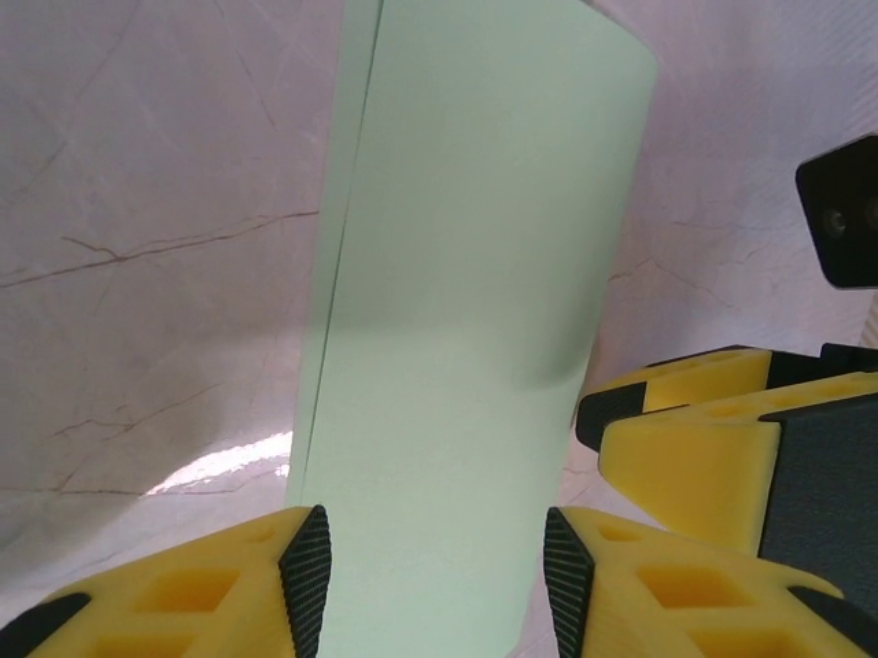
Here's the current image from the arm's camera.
Q: Based on the wrist camera image, which vertical direction must the end effector shift to point directly at the green paper seen at (489, 124)?
Answer:
up
In this wrist-cam shot, is the green paper seen at (489, 124) right of the fingers?
Answer:
yep
Teleop check — nudging the hand 0.04 m forward, would it still be short of the green paper seen at (489, 124)?
Answer:
yep
